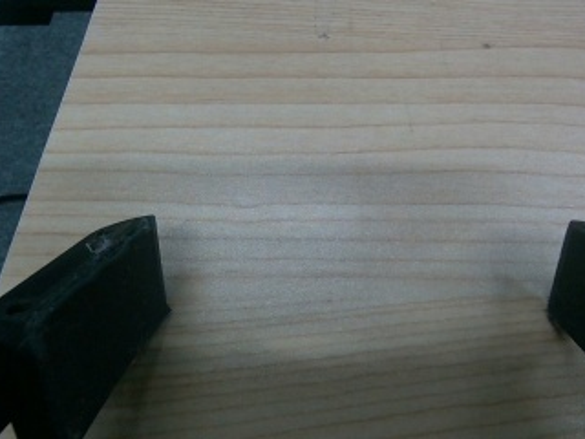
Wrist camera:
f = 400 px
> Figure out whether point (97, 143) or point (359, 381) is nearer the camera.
point (359, 381)
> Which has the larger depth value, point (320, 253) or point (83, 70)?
point (83, 70)
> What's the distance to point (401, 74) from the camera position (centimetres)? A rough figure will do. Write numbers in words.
thirteen centimetres
